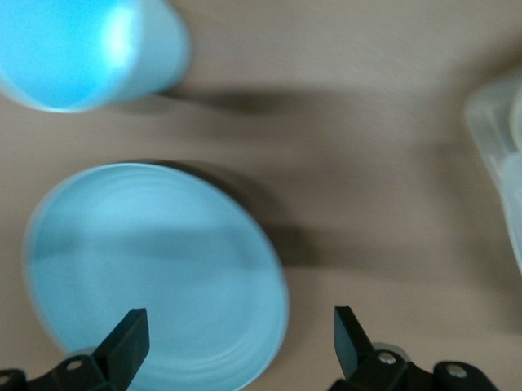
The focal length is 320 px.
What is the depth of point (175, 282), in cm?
24.8
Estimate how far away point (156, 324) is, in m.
0.26
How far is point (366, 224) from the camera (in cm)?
21.5
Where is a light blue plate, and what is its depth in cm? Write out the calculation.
Pixel: (126, 236)
Endpoints: (27, 276), (283, 276)
Apparent size = 283 − 27 = 256 px
True size ≈ 20.9 cm
Depth = focal length × true size / apparent size = 320 × 20.9 / 256 = 26.1 cm
